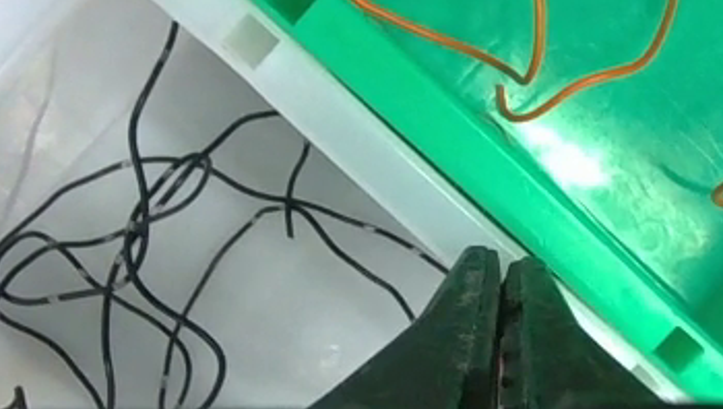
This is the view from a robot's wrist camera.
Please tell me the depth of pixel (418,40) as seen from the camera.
220 millimetres
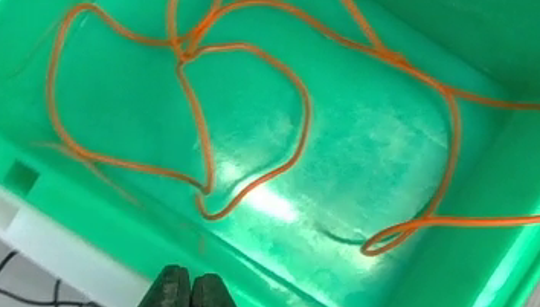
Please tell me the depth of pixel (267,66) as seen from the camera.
231 millimetres
